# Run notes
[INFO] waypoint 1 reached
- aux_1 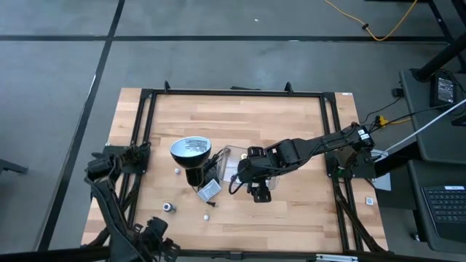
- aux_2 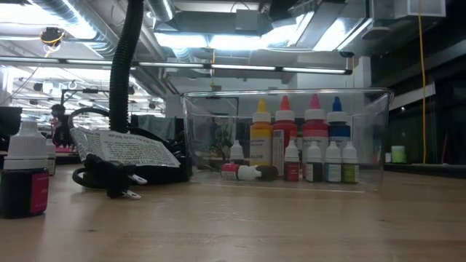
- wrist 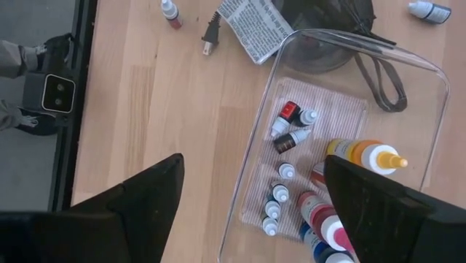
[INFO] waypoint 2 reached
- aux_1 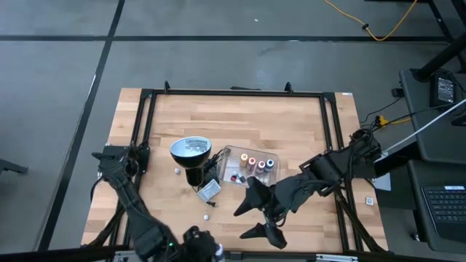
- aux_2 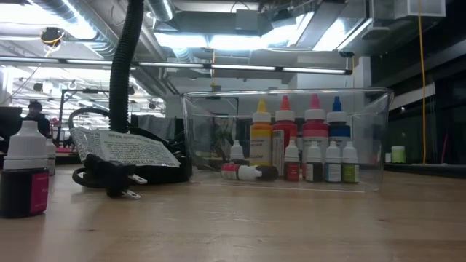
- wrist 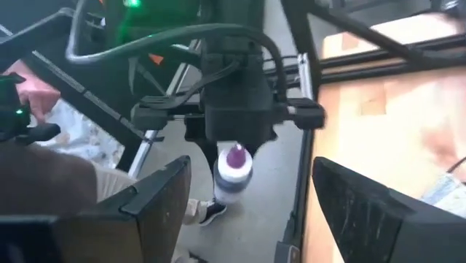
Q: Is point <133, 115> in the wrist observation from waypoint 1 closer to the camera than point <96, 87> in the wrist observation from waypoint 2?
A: yes
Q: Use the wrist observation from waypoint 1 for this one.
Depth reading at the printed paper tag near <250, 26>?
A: 0.283 m
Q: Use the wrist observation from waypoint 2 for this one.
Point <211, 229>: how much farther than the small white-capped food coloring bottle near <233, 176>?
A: 1.279 m
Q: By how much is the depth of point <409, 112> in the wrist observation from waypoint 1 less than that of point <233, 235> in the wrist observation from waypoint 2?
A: 1.087 m
